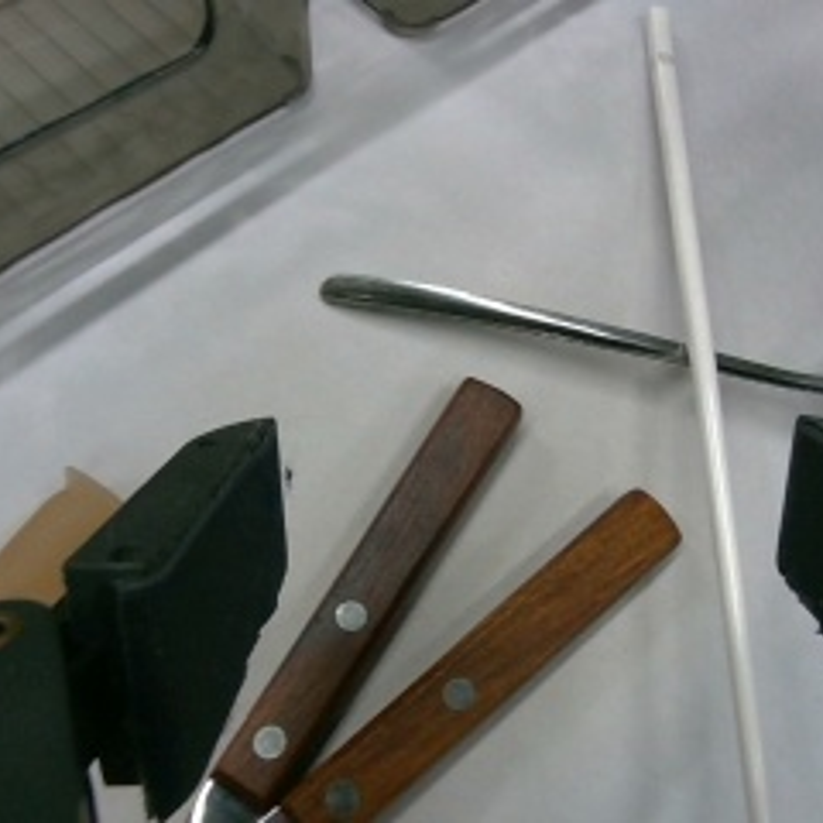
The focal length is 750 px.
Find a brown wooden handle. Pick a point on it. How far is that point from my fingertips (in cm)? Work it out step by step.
Where the fingertips would meet: pixel (539, 461), depth: about 11.4 cm
Brown wooden handle: pixel (306, 694), depth: about 14.0 cm
Ahead = object depth - fingertip depth = 14.0 - 11.4 = 2.6 cm
Right of the fingertips: about -4.1 cm
Down from the fingertips: about 4.6 cm
Total distance = sqrt(ahead^2 + right^2 + down^2) = sqrt(2.6^2 + (-4.1)^2 + 4.6^2) = 6.7 cm
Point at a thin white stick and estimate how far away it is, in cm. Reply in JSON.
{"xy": [697, 303], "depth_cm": 20.1}
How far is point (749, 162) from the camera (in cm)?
23.3
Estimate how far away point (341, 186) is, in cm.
20.6
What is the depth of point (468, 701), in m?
0.14
